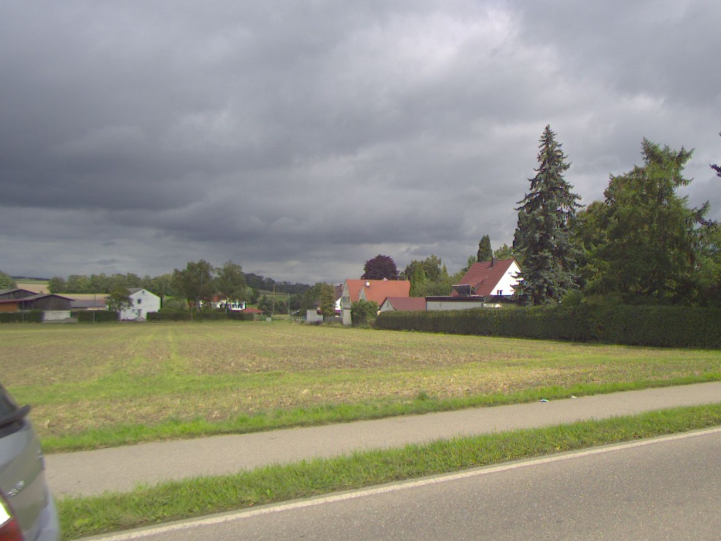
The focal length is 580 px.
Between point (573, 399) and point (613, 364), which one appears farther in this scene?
point (613, 364)

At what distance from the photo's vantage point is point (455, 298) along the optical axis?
73639 millimetres

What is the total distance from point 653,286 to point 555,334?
30.5 feet

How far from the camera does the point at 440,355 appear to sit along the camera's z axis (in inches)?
1097

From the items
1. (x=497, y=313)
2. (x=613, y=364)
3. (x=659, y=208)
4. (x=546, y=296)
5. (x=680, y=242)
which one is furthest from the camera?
(x=546, y=296)

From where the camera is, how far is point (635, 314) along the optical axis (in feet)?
129

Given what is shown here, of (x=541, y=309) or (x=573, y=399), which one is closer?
(x=573, y=399)

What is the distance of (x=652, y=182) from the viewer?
145 feet

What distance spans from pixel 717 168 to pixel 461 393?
32333 millimetres

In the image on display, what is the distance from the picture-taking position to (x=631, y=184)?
45535 millimetres

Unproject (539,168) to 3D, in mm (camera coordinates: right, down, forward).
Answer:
(20907, -11408, 65687)

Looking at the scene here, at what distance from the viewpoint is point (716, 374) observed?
15.0m

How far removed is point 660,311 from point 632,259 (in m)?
6.09

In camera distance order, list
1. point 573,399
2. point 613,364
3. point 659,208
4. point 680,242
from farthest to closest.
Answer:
point 680,242 > point 659,208 > point 613,364 > point 573,399

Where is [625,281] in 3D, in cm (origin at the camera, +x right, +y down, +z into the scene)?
(2153, 83, 4501)

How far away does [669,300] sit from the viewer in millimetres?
42945

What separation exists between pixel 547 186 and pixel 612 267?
78.0ft

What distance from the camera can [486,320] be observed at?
58940 mm

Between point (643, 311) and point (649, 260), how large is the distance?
7122 mm

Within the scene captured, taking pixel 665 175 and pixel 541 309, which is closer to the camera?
pixel 665 175

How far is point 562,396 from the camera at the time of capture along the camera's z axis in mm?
11901

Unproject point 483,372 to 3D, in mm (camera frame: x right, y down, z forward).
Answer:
(3925, 3119, 17985)

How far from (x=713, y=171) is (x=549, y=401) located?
32340 mm
